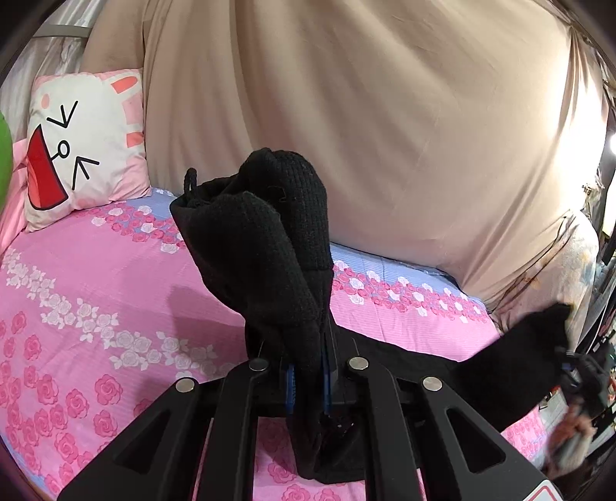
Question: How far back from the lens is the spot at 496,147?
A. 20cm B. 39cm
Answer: B.

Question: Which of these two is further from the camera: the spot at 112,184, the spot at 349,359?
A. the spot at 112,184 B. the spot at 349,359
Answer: A.

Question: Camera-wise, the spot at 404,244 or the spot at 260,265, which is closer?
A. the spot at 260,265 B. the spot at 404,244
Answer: A.

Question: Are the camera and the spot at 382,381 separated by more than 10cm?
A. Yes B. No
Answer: B.

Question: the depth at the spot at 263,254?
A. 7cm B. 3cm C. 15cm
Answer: A.

